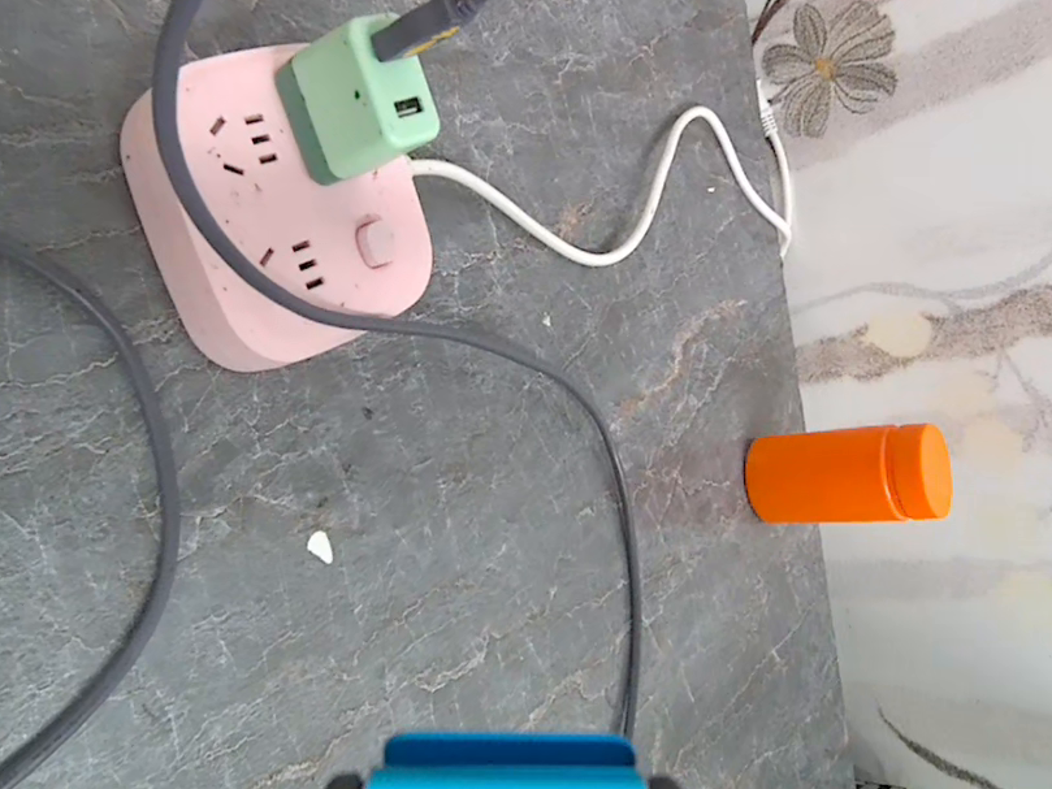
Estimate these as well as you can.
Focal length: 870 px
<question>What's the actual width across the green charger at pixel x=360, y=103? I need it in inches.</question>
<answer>1.9 in.</answer>
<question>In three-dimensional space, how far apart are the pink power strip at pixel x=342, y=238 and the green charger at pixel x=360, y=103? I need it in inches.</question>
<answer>2.1 in.</answer>
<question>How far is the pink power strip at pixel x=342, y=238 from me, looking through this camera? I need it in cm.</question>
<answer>31.0 cm.</answer>
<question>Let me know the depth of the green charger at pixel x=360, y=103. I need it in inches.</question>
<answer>10.8 in.</answer>
